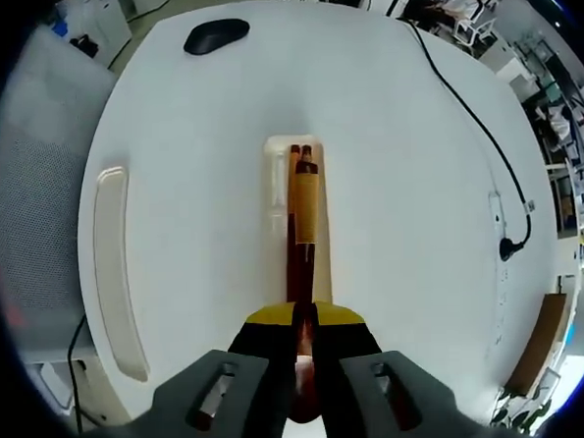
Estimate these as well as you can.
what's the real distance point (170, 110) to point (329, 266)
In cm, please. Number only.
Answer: 23.8
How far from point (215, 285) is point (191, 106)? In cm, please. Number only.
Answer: 19.1
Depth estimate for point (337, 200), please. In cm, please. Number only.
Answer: 18.5
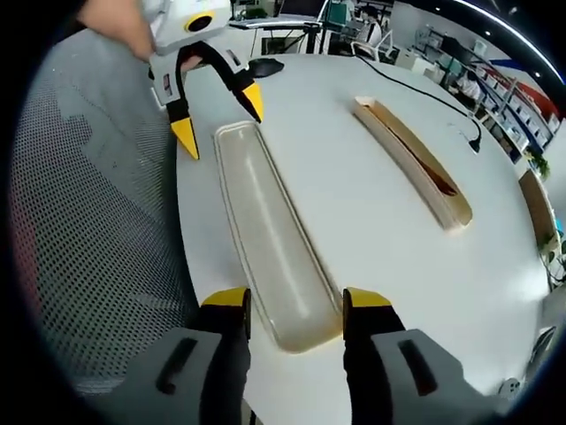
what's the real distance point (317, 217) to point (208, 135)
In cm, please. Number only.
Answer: 17.1
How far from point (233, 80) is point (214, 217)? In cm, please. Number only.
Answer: 14.9
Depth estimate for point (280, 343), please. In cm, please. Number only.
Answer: 10.6
